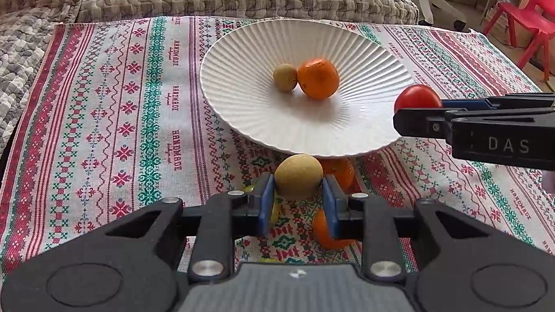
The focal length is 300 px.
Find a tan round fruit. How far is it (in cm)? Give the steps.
Location: (298, 175)
Edge pixels: (298, 154), (300, 200)
Size in the image = √((300 - 298)² + (200 - 154)²) = 46 px
Physical size ≈ 2.4 cm
Depth = focal length × physical size / size in the image = 300 × 2.4 / 46 = 15.7 cm
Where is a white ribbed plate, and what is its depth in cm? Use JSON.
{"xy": [246, 93], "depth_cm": 28.1}
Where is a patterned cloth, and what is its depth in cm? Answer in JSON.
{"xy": [116, 126], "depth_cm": 24.6}
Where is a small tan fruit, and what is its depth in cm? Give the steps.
Location: (285, 77)
Edge pixels: (284, 63), (284, 92)
Size in the image = 92 - 63 = 29 px
Physical size ≈ 3.0 cm
Depth = focal length × physical size / size in the image = 300 × 3.0 / 29 = 31.0 cm
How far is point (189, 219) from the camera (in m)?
0.090
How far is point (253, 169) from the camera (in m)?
0.237
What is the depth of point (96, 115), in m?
0.247
